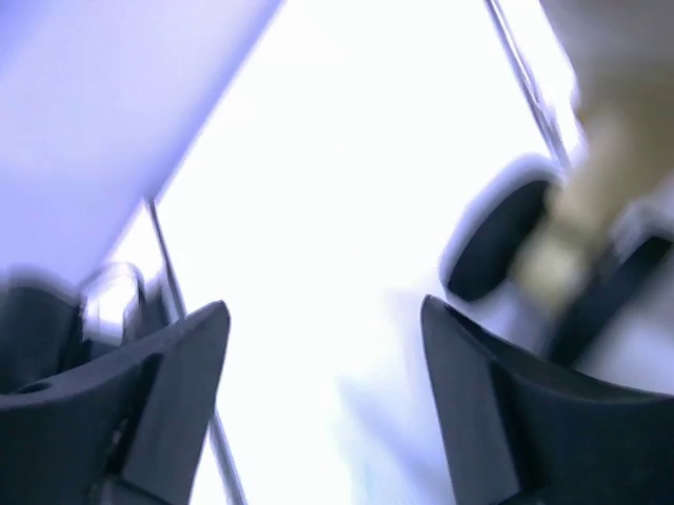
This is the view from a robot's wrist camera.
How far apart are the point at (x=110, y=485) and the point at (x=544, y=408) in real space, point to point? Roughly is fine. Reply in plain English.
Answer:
The 3D distance between the point at (x=110, y=485) and the point at (x=544, y=408) comes to 0.08 m.
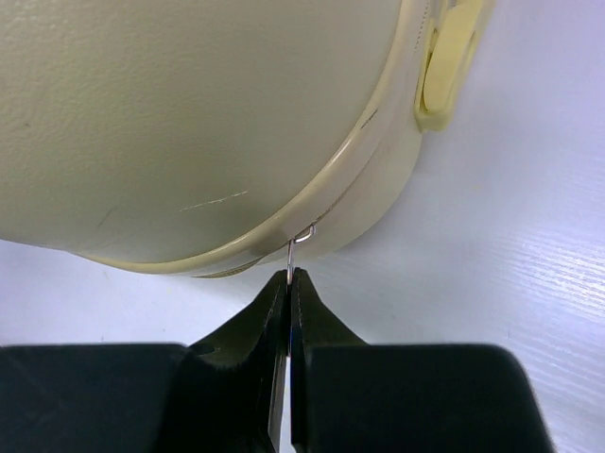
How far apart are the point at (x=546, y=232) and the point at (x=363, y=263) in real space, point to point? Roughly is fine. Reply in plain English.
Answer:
The 3D distance between the point at (x=546, y=232) and the point at (x=363, y=263) comes to 0.10 m.
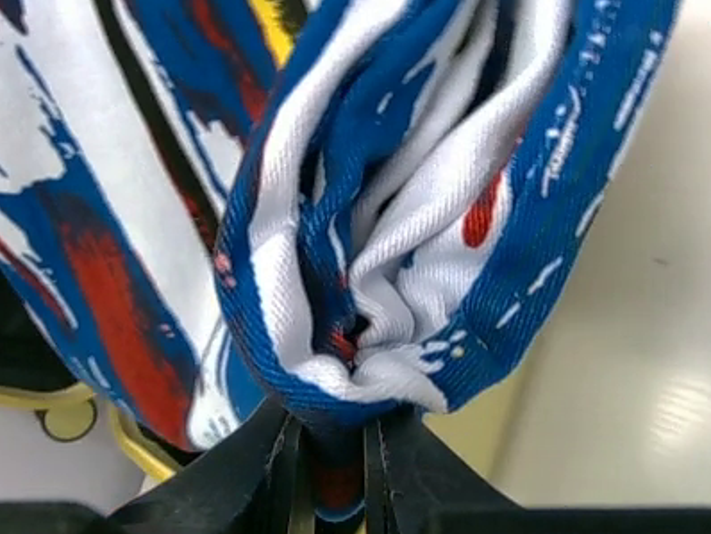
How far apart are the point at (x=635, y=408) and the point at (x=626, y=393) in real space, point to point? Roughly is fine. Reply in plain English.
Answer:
The 3D distance between the point at (x=635, y=408) and the point at (x=626, y=393) comes to 0.01 m.
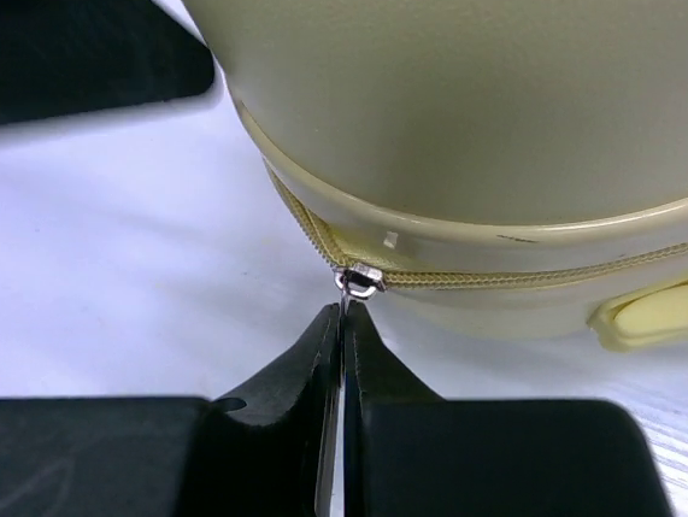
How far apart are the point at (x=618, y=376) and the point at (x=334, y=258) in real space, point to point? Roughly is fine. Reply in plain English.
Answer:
The 3D distance between the point at (x=618, y=376) and the point at (x=334, y=258) comes to 0.15 m.
